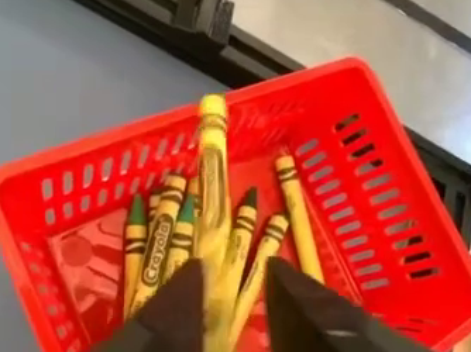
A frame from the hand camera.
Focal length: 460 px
Q1. Suppose each object is pasted where the other one was. Is the green-yellow crayon at pixel (137,224) now to the right or left of the yellow crayon at pixel (296,209)?
A1. right

Q2. After rotating this photo by 180 degrees, is the green-yellow crayon at pixel (137,224) to the right or left of the yellow crayon at pixel (296,209)?
A2. right

